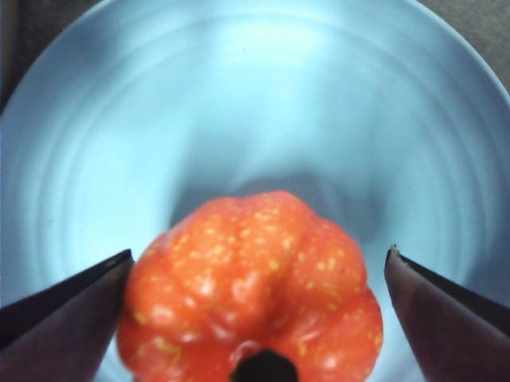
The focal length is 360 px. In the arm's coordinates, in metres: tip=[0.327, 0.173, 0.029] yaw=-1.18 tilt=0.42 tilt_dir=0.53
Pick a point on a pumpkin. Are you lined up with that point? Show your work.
Pumpkin: pixel (251, 295)
Where the gripper would land: (261, 259)
Offset right in the picture ≈ 0.000 m
Offset up in the picture ≈ -0.003 m
Picture right, in the arm's axes = (cos(yaw), sin(yaw)) = (cos(-1.18), sin(-1.18)) = (0.381, -0.925)
Picture up, in the arm's axes = (-sin(yaw), cos(yaw)) = (0.925, 0.381)
Move = offset right × picture right + offset up × picture up = 0.000 × (0.381, -0.925) + (-0.003) × (0.925, 0.381) = (-0.003, -0.001) m
Target = tip + move = (0.327, 0.173) + (-0.003, -0.001) = (0.324, 0.172) m
Distance to move = √((-0.003)² + (-0.001)²) = 0.003 m
Lined up (within 0.02 m)? 0.003 < 0.02, so yes
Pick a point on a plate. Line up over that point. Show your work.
Plate: pixel (240, 104)
Where the gripper would land: (261, 259)
Offset right in the picture ≈ -0.010 m
Offset up in the picture ≈ 0.062 m
Picture right, in the arm's axes = (cos(yaw), sin(yaw)) = (cos(-1.18), sin(-1.18)) = (0.381, -0.925)
Picture up, in the arm's axes = (-sin(yaw), cos(yaw)) = (0.925, 0.381)
Move = offset right × picture right + offset up × picture up = -0.010 × (0.381, -0.925) + 0.062 × (0.925, 0.381) = (0.054, 0.033) m
Target = tip + move = (0.327, 0.173) + (0.054, 0.033) = (0.381, 0.206) m
Distance to move = √(0.054² + 0.033²) = 0.063 m
Already lined up (within 0.02 m)? 0.063 ≥ 0.02, so no
